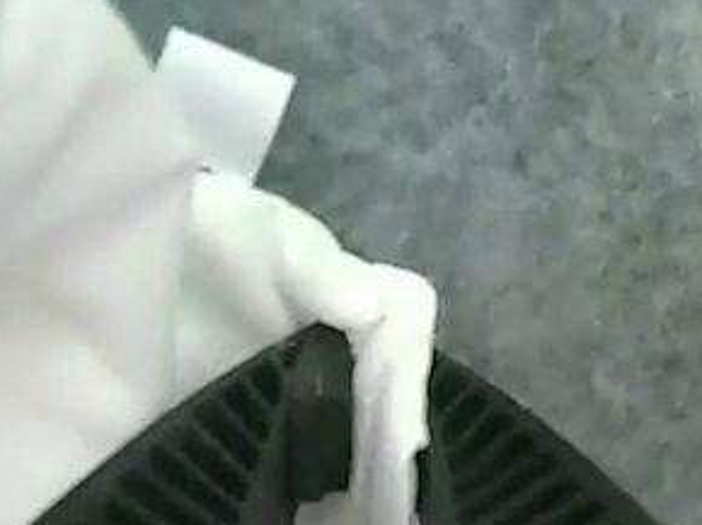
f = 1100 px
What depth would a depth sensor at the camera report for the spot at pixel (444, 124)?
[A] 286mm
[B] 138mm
B
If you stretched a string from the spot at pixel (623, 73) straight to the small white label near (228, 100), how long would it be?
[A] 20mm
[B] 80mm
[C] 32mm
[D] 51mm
D
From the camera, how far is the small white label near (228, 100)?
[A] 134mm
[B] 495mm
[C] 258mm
A
